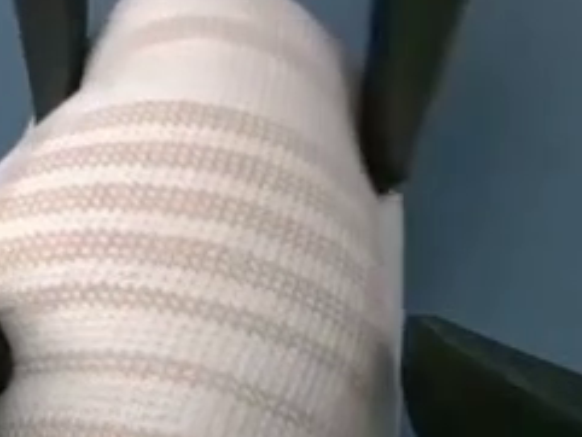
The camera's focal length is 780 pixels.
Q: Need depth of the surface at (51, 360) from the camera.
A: around 9.4 cm
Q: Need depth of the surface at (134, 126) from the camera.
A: around 11.8 cm
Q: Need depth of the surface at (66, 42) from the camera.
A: around 13.5 cm
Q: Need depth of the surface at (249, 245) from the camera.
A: around 10.7 cm
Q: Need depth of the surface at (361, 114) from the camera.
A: around 15.0 cm
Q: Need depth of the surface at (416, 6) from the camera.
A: around 13.8 cm
